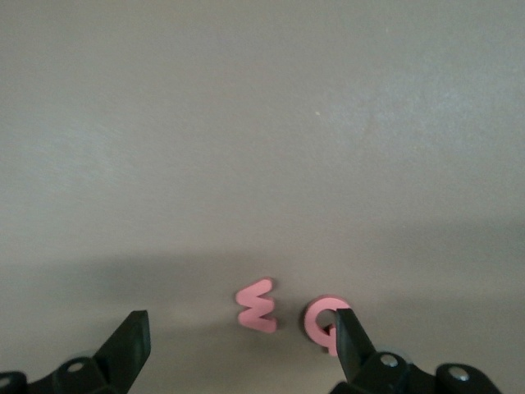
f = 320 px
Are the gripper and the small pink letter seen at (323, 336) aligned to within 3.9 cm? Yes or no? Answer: No
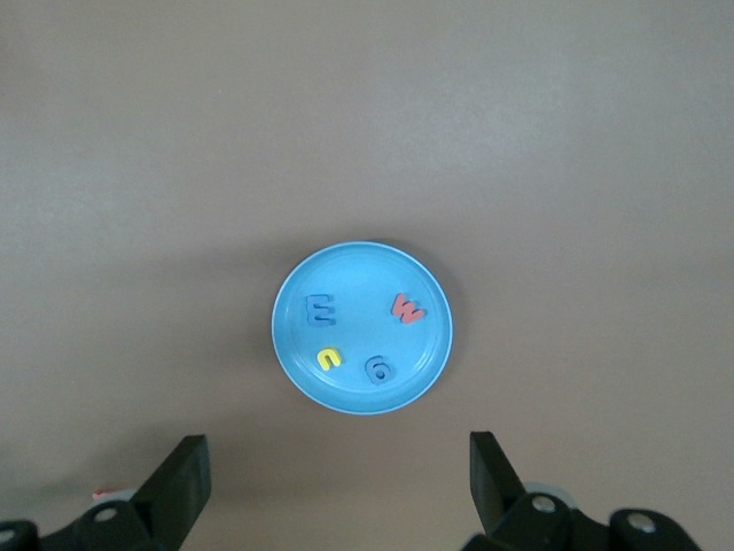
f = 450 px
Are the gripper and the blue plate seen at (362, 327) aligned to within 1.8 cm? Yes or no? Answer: No
